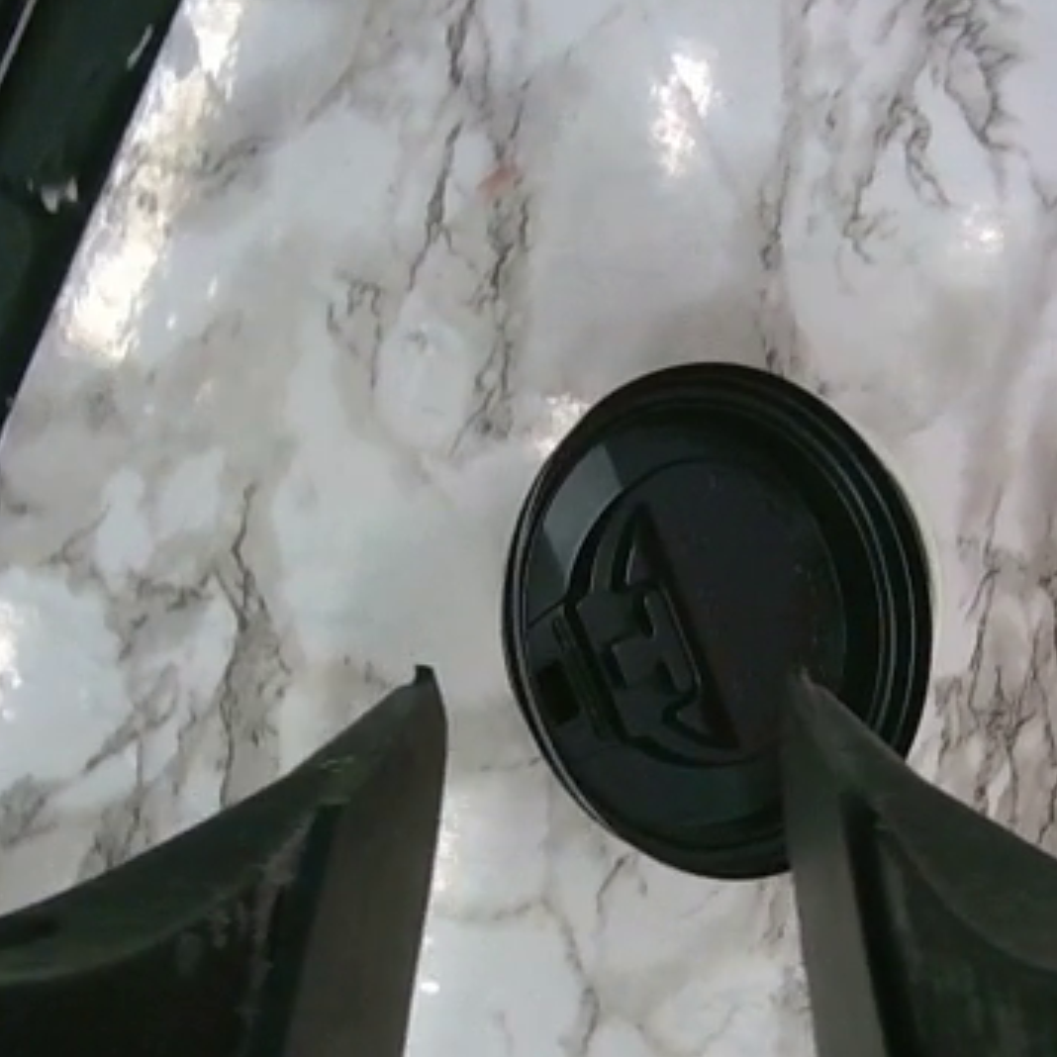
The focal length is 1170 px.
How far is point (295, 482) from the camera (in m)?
0.308
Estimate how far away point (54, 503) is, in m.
0.293
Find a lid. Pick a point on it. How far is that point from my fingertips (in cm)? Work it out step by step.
Where the fingertips would meet: at (607, 718), depth ≈ 14.9 cm
Lid: at (717, 613), depth ≈ 21.8 cm
Forward = object depth - fingertip depth = 21.8 - 14.9 = 6.9 cm
Right of the fingertips ≈ 1.8 cm
Down from the fingertips ≈ -1.1 cm
Distance = sqrt(forward^2 + right^2 + down^2) = sqrt(6.9^2 + 1.8^2 + (-1.1)^2) = 7.2 cm
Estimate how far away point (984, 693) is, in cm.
36.0
